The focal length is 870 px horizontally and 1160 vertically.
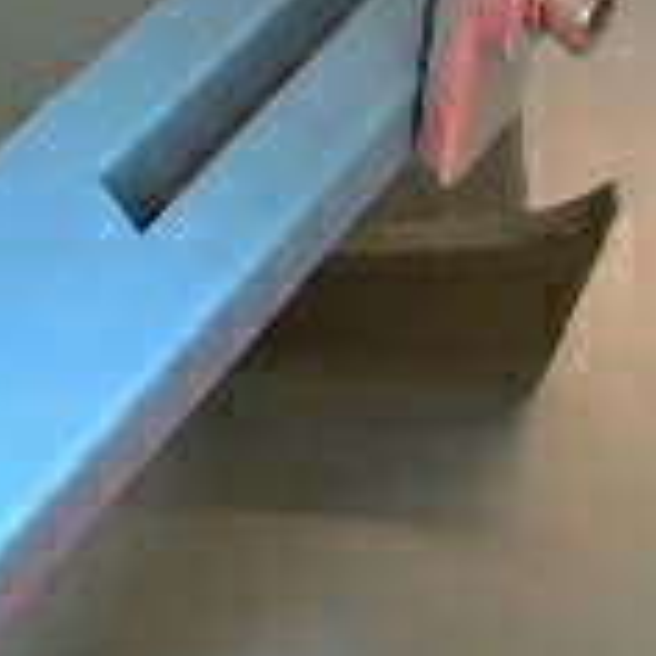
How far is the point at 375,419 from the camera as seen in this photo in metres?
0.268

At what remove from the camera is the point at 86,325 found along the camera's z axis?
0.125 m

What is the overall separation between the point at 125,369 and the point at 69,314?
10 millimetres

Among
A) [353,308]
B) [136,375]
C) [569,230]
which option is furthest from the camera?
[353,308]

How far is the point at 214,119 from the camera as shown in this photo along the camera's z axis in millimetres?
147

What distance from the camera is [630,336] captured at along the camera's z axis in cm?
28.2

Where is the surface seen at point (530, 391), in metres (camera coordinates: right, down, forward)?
(0.063, 0.014, 0.274)

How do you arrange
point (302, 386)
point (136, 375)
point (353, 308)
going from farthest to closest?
point (302, 386) → point (353, 308) → point (136, 375)

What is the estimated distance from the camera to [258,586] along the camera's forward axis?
0.818ft

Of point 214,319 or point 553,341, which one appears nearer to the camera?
point 214,319

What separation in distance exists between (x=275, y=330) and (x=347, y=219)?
0.112 meters

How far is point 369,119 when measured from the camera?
139 mm

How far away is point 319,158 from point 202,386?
0.032 m

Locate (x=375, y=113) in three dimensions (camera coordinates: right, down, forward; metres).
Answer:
(0.008, -0.026, 0.140)

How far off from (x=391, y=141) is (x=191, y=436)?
0.453 ft

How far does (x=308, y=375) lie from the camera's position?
0.889ft

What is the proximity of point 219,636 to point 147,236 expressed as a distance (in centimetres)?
13.5

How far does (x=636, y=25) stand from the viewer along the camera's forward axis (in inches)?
12.94

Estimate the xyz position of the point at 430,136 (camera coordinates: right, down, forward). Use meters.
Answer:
(0.017, -0.024, 0.142)

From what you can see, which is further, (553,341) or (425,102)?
(553,341)

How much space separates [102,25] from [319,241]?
20.6 centimetres

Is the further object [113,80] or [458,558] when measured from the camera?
[458,558]

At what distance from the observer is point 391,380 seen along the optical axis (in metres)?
0.273
